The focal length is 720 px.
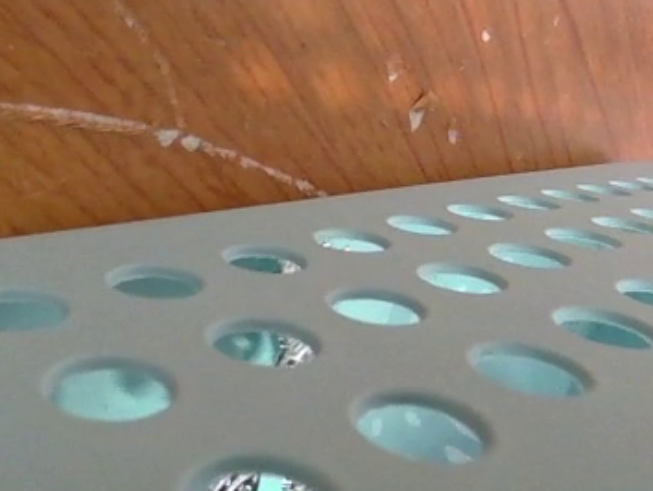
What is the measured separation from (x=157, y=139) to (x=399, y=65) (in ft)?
0.17

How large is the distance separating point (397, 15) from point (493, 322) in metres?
0.06

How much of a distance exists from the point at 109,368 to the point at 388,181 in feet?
0.28

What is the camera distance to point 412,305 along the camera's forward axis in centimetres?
8.5

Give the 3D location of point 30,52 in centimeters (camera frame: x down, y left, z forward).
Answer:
(-2.1, 3.3, 7.7)

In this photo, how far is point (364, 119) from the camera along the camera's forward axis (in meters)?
0.12

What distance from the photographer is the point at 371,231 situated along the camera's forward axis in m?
0.11

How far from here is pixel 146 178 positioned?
0.09 meters

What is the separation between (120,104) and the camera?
0.288ft

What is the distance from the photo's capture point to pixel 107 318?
0.07m

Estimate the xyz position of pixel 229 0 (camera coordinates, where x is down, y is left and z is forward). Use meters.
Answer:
(-0.032, 0.013, 0.095)

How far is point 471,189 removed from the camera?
0.465ft

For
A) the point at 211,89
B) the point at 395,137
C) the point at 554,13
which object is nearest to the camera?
the point at 211,89

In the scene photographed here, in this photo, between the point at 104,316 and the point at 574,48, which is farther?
the point at 574,48

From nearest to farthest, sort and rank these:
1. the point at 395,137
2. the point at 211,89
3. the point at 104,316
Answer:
the point at 104,316, the point at 211,89, the point at 395,137

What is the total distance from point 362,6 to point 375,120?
20 millimetres

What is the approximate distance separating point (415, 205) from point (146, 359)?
7.2 centimetres

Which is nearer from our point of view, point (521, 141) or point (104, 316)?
point (104, 316)

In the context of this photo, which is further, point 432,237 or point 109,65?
point 432,237

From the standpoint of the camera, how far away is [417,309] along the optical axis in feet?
0.28

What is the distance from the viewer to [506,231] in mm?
120

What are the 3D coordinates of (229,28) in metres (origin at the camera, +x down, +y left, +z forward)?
(-0.029, 0.013, 0.097)
